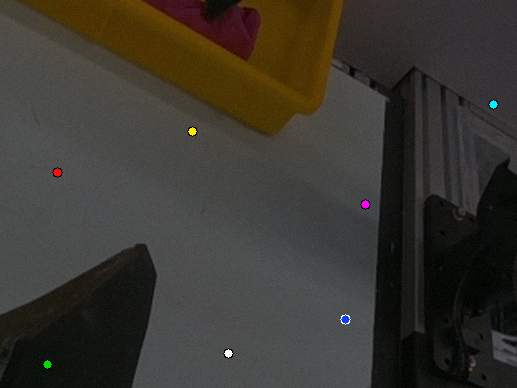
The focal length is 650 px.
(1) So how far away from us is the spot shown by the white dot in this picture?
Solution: 451 mm
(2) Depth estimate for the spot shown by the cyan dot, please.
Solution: 820 mm
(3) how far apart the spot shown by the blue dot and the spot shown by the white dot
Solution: 114 mm
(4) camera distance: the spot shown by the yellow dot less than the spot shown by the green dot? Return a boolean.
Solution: False
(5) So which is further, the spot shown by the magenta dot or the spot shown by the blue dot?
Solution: The spot shown by the magenta dot
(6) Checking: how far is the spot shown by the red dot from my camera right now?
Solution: 474 mm
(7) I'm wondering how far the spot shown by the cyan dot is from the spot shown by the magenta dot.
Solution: 318 mm
